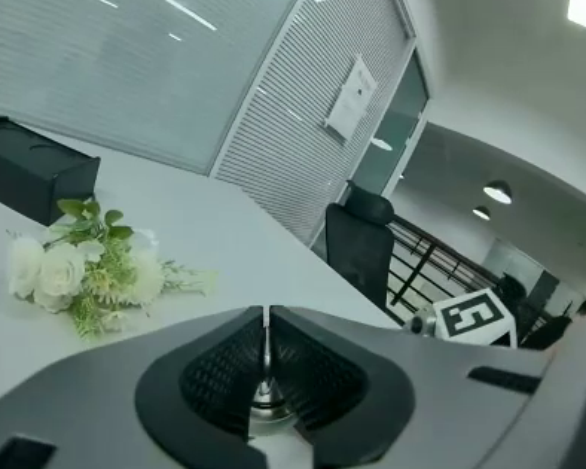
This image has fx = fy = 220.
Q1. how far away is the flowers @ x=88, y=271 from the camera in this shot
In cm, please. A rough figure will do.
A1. 15

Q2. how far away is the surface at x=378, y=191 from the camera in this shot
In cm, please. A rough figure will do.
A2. 236

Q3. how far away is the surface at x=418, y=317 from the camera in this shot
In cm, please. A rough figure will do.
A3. 22

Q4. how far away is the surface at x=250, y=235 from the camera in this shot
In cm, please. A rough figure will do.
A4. 58

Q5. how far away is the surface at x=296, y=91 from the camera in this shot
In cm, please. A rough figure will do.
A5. 97

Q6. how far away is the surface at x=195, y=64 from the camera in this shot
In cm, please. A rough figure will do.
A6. 61

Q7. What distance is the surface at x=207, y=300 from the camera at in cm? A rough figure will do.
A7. 30

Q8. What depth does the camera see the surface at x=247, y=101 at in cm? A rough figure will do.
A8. 82

